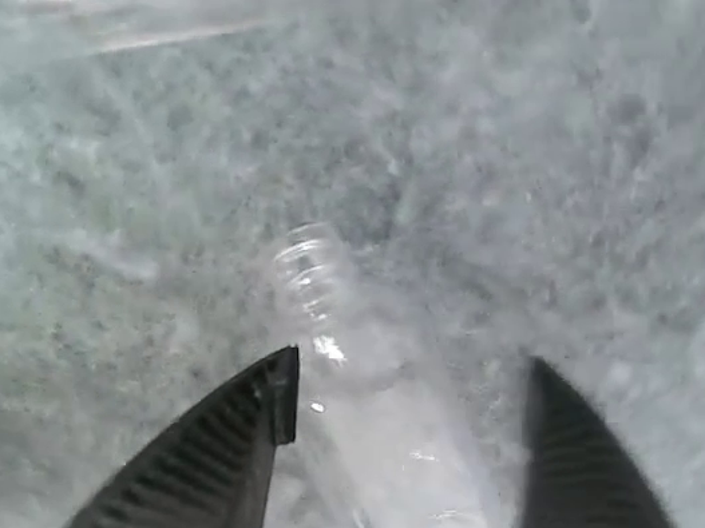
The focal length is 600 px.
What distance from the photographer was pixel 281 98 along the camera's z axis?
0.454 feet

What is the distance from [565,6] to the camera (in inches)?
5.28

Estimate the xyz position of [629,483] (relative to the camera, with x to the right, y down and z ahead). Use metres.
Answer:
(0.042, 0.033, 0.091)

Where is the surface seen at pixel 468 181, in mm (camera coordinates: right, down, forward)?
(29, -20, 148)

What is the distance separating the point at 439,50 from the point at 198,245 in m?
0.07

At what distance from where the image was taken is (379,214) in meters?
0.15

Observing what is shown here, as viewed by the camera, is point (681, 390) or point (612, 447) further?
point (681, 390)

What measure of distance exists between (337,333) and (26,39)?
0.325ft

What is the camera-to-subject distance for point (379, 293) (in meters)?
0.16

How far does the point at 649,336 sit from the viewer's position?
0.17m

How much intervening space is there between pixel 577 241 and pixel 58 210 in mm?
129

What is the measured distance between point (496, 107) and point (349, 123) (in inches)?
1.36

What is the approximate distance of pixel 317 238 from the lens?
15.1 centimetres

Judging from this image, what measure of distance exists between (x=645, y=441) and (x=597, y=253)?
0.07m

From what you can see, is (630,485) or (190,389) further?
(190,389)

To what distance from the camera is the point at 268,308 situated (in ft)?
0.52

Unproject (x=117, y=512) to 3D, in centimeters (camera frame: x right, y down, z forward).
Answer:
(-3.3, 3.5, 8.5)

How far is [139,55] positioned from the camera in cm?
13.4

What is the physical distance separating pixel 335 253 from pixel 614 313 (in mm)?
78

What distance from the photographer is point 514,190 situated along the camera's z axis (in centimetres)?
14.9
